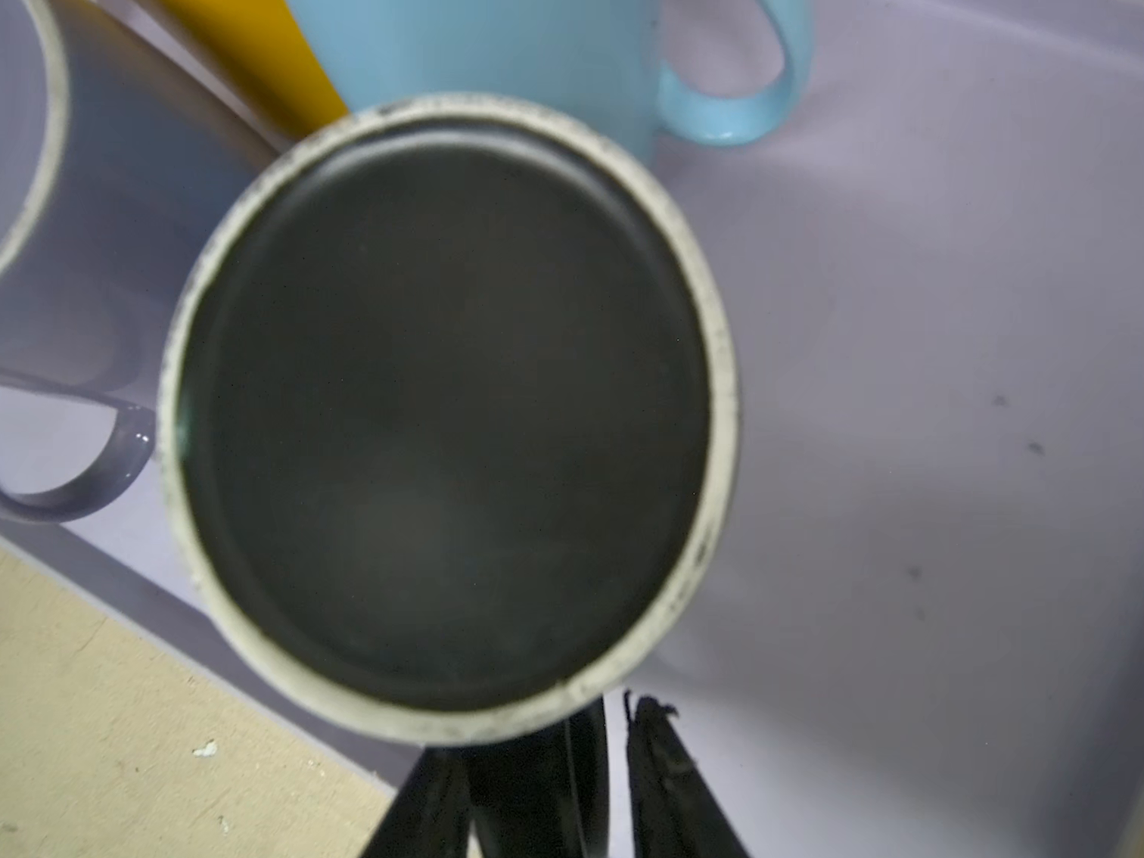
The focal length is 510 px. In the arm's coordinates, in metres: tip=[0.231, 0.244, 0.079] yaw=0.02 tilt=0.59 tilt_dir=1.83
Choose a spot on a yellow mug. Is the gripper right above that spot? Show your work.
Yellow mug: at (246, 32)
Going straight down, the gripper lands at: (547, 735)
Error right in the picture ≈ -0.076 m
Error up in the picture ≈ 0.151 m
Picture right, in the arm's axes = (cos(yaw), sin(yaw)) = (cos(0.02), sin(0.02)) = (1.000, 0.020)
Picture up, in the arm's axes = (-sin(yaw), cos(yaw)) = (-0.020, 1.000)
Move = error right × picture right + error up × picture up = -0.076 × (1.000, 0.020) + 0.151 × (-0.020, 1.000) = (-0.079, 0.149) m
New position = tip + move = (0.231, 0.244) + (-0.079, 0.149) = (0.152, 0.393) m
Length of the move = √((-0.079)² + 0.149²) = 0.169 m
Lined up (within 0.02 m)? 0.169 ≥ 0.02, so no
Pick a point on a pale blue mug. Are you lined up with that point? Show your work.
Pale blue mug: at (558, 51)
Going straight down, the gripper lands at: (547, 735)
Error right in the picture ≈ 0.005 m
Error up in the picture ≈ 0.118 m
Picture right, in the arm's axes = (cos(yaw), sin(yaw)) = (cos(0.02), sin(0.02)) = (1.000, 0.020)
Picture up, in the arm's axes = (-sin(yaw), cos(yaw)) = (-0.020, 1.000)
Move = error right × picture right + error up × picture up = 0.005 × (1.000, 0.020) + 0.118 × (-0.020, 1.000) = (0.003, 0.118) m
New position = tip + move = (0.231, 0.244) + (0.003, 0.118) = (0.234, 0.362) m
Length of the move = √(0.003² + 0.118²) = 0.118 m
Lined up (within 0.02 m)? 0.118 ≥ 0.02, so no
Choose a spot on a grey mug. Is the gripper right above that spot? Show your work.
Grey mug: at (44, 168)
Going straight down, the gripper lands at: (547, 735)
Error right in the picture ≈ -0.084 m
Error up in the picture ≈ 0.096 m
Picture right, in the arm's axes = (cos(yaw), sin(yaw)) = (cos(0.02), sin(0.02)) = (1.000, 0.020)
Picture up, in the arm's axes = (-sin(yaw), cos(yaw)) = (-0.020, 1.000)
Move = error right × picture right + error up × picture up = -0.084 × (1.000, 0.020) + 0.096 × (-0.020, 1.000) = (-0.086, 0.094) m
New position = tip + move = (0.231, 0.244) + (-0.086, 0.094) = (0.145, 0.338) m
Length of the move = √((-0.086)² + 0.094²) = 0.127 m
Lined up (within 0.02 m)? 0.127 ≥ 0.02, so no
